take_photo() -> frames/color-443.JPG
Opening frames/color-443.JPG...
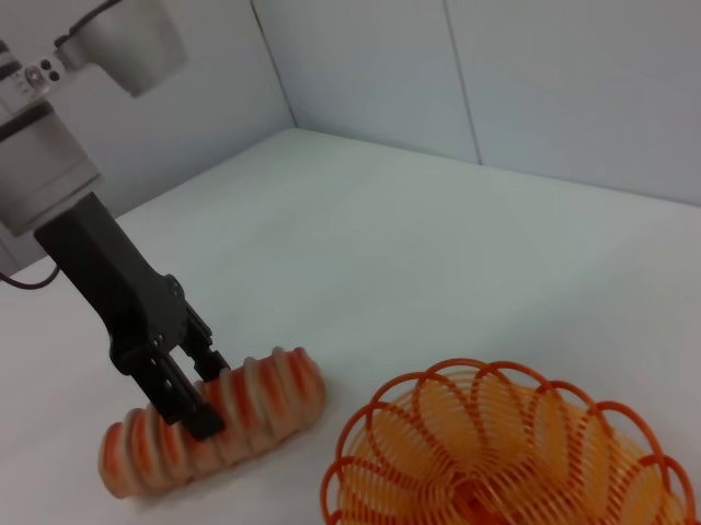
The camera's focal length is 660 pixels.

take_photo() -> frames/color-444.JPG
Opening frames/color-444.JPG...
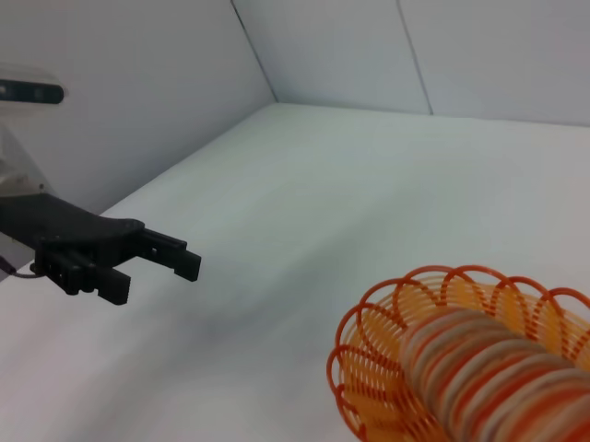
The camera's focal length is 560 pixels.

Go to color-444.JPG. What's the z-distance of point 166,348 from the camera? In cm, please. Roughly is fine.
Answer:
Close to 49 centimeters.
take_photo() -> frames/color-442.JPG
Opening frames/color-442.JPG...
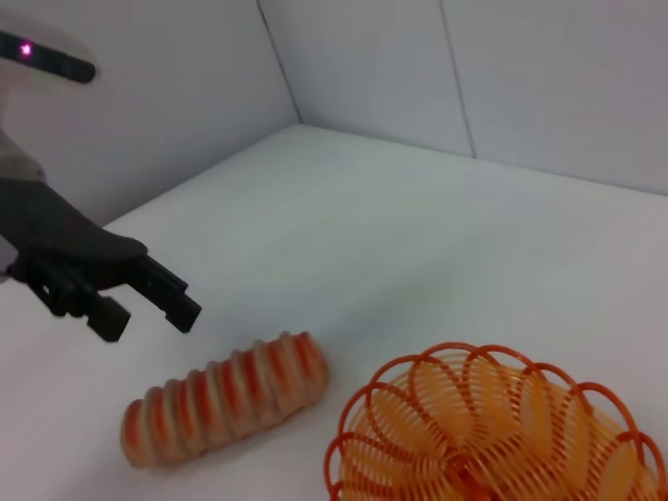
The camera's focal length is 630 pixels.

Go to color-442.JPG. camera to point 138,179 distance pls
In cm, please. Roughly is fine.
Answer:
92 centimeters from the camera.
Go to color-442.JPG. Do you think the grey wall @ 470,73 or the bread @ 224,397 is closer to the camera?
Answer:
The bread, it seems.
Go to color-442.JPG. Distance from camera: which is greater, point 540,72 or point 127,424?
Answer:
Point 540,72.
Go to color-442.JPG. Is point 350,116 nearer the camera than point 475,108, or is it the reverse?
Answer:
The nearer one is point 475,108.
